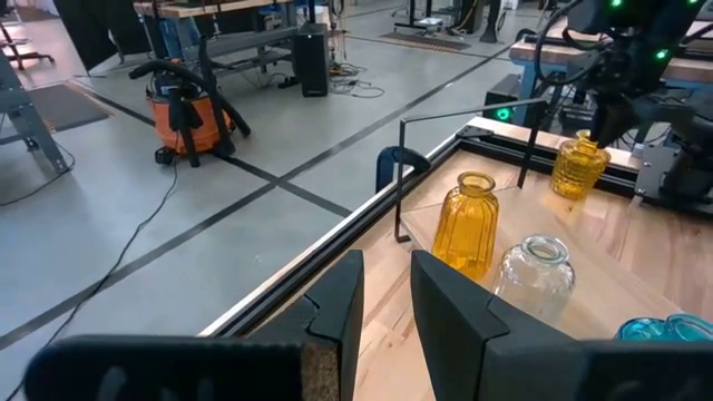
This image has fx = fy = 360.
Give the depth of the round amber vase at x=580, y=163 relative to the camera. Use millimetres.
550 mm

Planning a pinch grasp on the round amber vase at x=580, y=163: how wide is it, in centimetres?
6.7 cm

